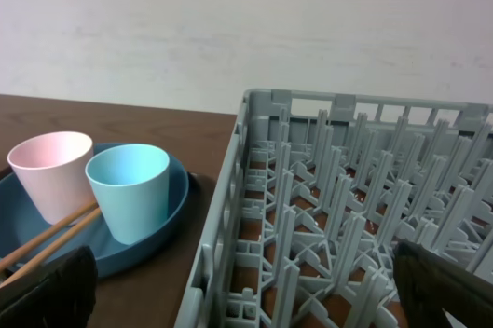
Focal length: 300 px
Q: How far would the fingers have to move in a straight line to touch the blue plate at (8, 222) (cm)?
A: 31.7
Q: If the gripper moves 10 cm in the direction it points, is it still short of the light-blue cup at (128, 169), or not?
A: yes
Q: gripper to the light-blue cup: go left or go right?
A: left
